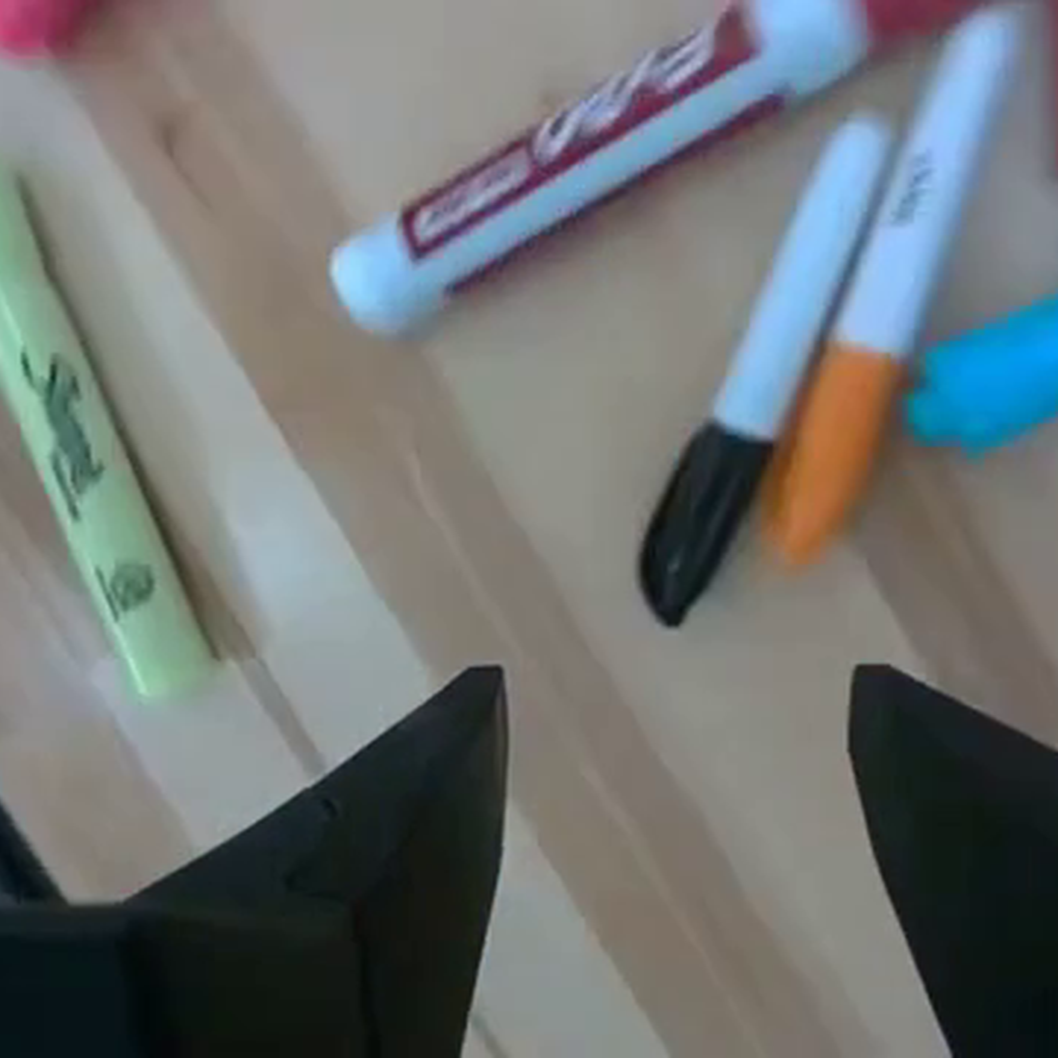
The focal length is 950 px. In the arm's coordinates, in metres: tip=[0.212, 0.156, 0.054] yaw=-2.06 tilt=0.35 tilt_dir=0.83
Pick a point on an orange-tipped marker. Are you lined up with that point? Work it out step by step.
Orange-tipped marker: pixel (821, 412)
Spot straight below the gripper: (770, 541)
Error right in the image ≈ 0.008 m
Error up in the image ≈ 0.025 m
Image right, in the arm's axes = (cos(yaw), sin(yaw)) = (cos(-2.06), sin(-2.06)) = (-0.470, -0.883)
Image up, in the arm's axes = (-sin(yaw), cos(yaw)) = (0.883, -0.470)
Move = error right × image right + error up × image up = 0.008 × (-0.470, -0.883) + 0.025 × (0.883, -0.470) = (0.018, -0.019) m
New position = tip + move = (0.212, 0.156) + (0.018, -0.019) = (0.230, 0.137) m
Distance to move = √(0.018² + (-0.019)²) = 0.026 m
Lined up (within 0.02 m)? 0.026 ≥ 0.02, so no
